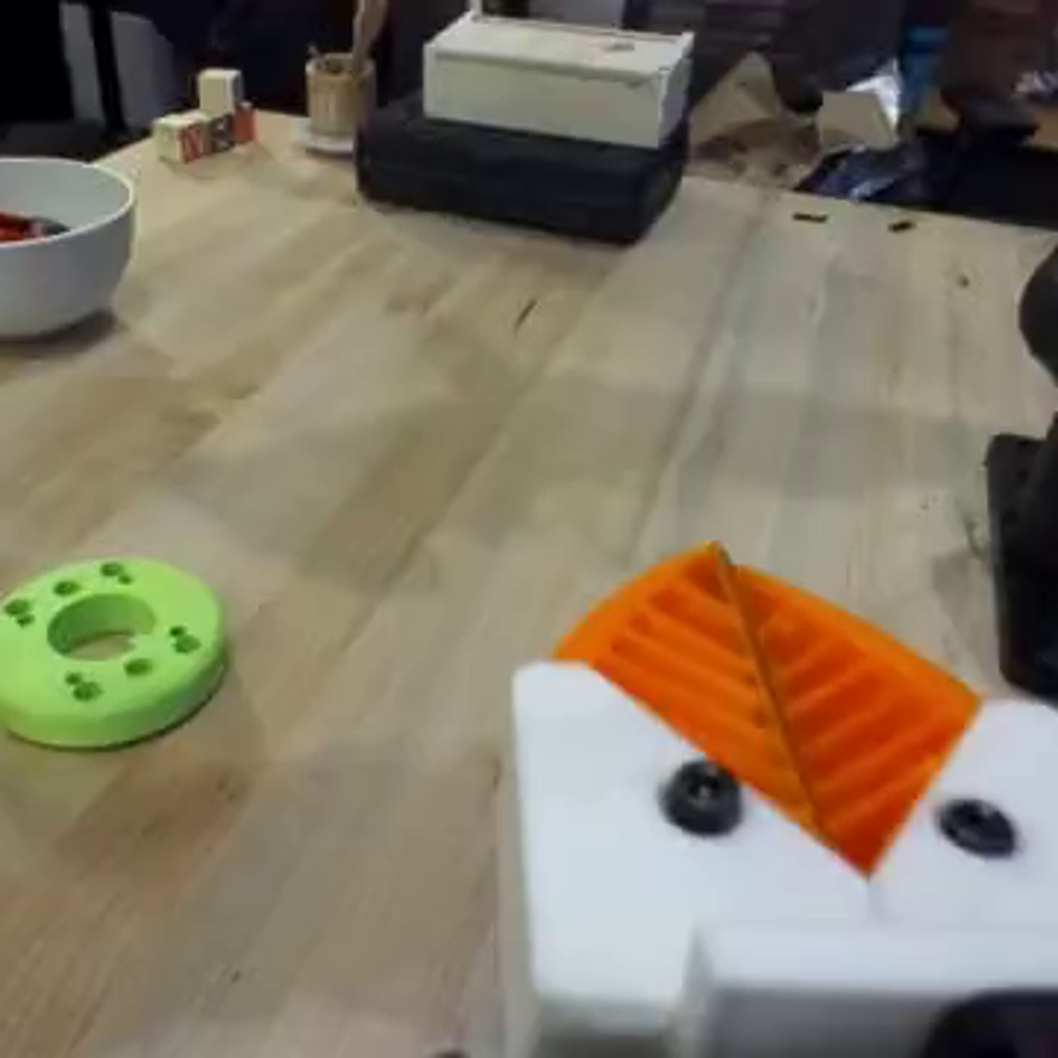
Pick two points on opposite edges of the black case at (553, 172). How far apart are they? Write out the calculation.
Physical size ≈ 24.7 cm
Endpoints: (357, 153), (676, 184)
Size in pixels = sqrt((676 - 357)^2 + (184 - 153)^2) = 321 px
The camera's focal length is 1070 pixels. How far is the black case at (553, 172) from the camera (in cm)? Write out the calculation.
Depth = focal length * physical size / size in pixels = 1070 * 24.7 / 321 = 82.3 cm
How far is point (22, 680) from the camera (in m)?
0.37
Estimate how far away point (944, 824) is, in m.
0.11
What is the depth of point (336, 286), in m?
0.71
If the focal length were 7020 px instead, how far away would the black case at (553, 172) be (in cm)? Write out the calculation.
Depth = focal length * physical size / size in pixels = 7020 * 24.7 / 321 = 540.2 cm
